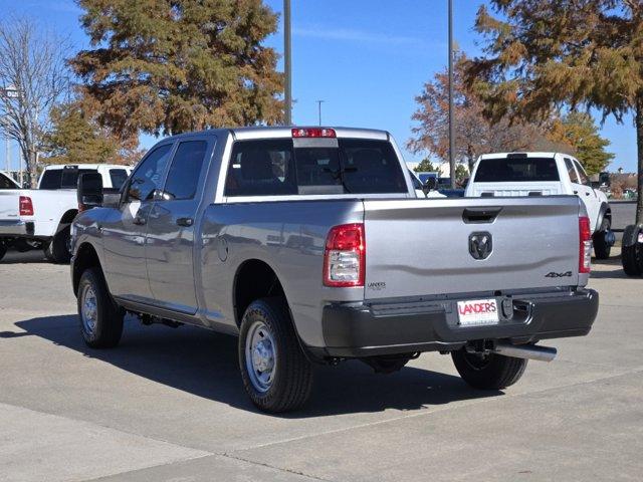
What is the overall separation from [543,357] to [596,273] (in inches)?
425

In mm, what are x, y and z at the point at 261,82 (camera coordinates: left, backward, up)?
(1962, -34312, 5193)

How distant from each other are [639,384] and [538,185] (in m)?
11.3

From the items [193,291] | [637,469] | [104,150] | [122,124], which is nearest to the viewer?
[637,469]

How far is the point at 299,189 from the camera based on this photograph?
8.38m

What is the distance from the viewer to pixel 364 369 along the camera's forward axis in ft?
29.6

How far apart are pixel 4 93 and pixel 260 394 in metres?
31.3

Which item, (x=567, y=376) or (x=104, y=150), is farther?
(x=104, y=150)

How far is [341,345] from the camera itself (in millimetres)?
6398

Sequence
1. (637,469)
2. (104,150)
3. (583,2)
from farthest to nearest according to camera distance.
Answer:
(104,150) > (583,2) > (637,469)

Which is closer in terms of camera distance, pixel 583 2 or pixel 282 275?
pixel 282 275

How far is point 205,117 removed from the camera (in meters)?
32.3

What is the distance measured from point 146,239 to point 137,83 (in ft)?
78.8

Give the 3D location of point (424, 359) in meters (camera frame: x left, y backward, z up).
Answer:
(-0.92, -9.39, -1.07)

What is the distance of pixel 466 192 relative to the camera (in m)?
19.2

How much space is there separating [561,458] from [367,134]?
12.7 feet

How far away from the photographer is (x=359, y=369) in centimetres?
904

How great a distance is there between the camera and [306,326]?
21.7 feet

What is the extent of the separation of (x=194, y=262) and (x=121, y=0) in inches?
1008

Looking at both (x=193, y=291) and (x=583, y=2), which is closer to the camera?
(x=193, y=291)

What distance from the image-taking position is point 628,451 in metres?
6.04

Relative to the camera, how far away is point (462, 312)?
6.68m

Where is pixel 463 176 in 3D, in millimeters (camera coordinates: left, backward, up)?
(-9536, -70125, 4347)
